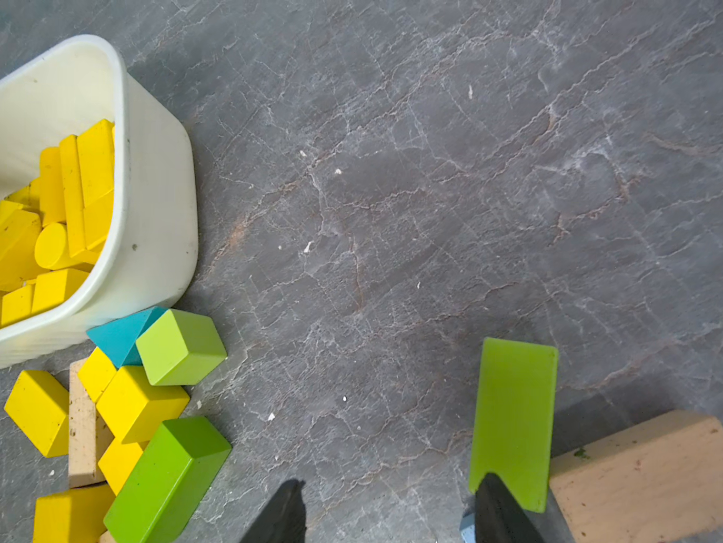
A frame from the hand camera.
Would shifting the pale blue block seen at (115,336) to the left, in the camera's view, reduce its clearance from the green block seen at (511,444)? no
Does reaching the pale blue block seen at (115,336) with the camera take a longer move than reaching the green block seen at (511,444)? yes
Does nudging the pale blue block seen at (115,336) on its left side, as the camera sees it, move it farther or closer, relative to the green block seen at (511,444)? closer
